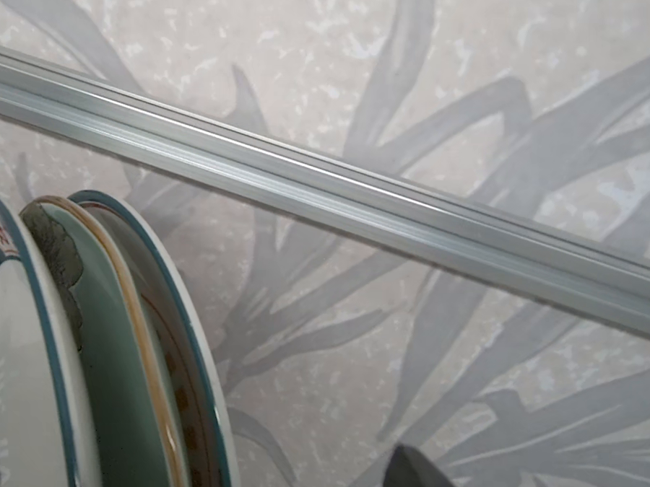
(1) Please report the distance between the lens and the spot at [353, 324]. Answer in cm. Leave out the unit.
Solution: 37.3
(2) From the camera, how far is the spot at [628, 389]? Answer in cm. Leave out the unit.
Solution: 40.5
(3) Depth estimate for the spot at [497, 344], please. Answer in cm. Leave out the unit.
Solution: 38.5
